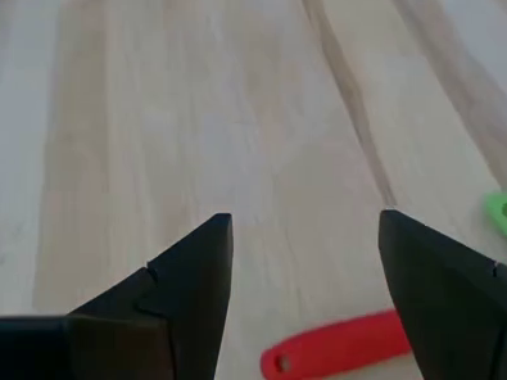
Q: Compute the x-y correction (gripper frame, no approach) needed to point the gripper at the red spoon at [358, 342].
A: You'd move 2.5 cm to the right and 6.3 cm down.
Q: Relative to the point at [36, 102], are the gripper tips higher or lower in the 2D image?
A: The gripper tips are lower in the 2D image.
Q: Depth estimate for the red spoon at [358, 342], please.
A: 15.4 cm from the camera.
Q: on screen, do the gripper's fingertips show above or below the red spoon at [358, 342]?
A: In the picture, the gripper's fingertips are above the red spoon at [358, 342].
